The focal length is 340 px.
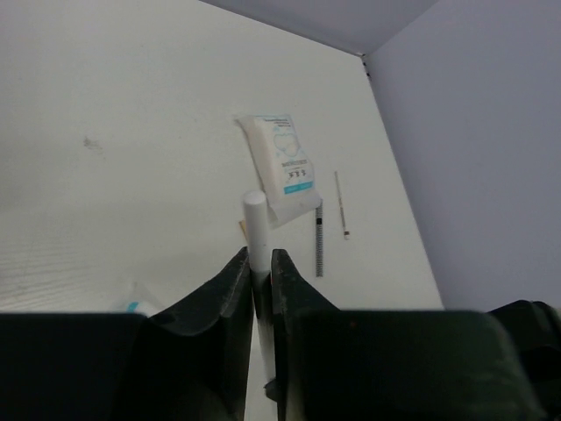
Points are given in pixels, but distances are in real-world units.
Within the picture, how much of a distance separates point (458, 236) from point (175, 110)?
621mm

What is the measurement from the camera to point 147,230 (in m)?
0.380

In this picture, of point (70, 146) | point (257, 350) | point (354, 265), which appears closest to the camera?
point (70, 146)

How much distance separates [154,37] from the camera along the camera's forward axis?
0.464 meters

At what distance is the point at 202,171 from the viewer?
0.445 m

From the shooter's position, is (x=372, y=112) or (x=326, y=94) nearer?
(x=326, y=94)

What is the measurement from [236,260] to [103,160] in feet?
1.024

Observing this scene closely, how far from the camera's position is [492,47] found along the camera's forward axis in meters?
0.652

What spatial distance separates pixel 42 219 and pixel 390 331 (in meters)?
0.372

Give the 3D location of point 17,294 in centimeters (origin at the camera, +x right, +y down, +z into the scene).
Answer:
(-22.5, 6.8, 29.4)

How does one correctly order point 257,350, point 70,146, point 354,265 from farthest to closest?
point 354,265 → point 257,350 → point 70,146

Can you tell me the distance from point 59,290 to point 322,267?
34.2 centimetres

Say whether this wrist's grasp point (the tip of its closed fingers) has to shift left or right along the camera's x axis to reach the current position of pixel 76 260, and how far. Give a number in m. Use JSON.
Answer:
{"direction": "left", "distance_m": 0.189}

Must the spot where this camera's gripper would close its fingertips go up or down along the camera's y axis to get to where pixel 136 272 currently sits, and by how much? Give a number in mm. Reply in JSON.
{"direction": "down", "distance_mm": 42}

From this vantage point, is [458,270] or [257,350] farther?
[458,270]

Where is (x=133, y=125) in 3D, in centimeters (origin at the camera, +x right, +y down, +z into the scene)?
(-17.2, -10.8, 40.7)

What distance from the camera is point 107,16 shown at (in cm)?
42.9

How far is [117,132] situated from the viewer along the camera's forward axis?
39.2 cm

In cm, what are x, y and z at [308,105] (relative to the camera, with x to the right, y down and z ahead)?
(5.8, -20.2, 62.6)

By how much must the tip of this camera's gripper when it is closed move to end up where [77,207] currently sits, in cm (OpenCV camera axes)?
(-19.6, -2.6, 19.4)

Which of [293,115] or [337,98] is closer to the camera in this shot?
[293,115]

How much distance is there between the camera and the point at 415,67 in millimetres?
768

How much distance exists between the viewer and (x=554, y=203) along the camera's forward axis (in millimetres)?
602

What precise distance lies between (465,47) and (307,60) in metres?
0.325

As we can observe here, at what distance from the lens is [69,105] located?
1.208 ft

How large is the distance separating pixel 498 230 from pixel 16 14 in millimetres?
819

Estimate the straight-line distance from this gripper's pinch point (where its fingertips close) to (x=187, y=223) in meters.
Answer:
0.282
